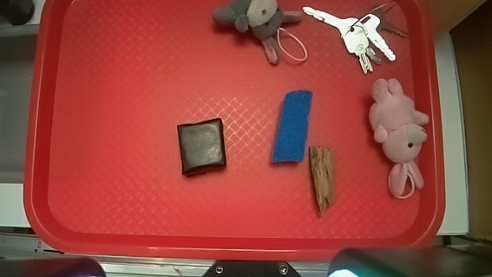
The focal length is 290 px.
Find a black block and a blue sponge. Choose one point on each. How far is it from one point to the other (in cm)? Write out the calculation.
Black block: at (201, 140), depth ~ 26.2 cm
Blue sponge: at (290, 146), depth ~ 26.5 cm
Offset in the image plane ~ 8.2 cm
Depth offset = 26.5 - 26.2 = 0.3 cm
Total distance = sqrt(offset in the image plane**2 + depth offset**2) = sqrt(8.2**2 + 0.3**2) = 8.2 cm
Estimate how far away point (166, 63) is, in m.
0.284
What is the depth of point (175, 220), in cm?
26.9
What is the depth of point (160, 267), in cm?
27.2
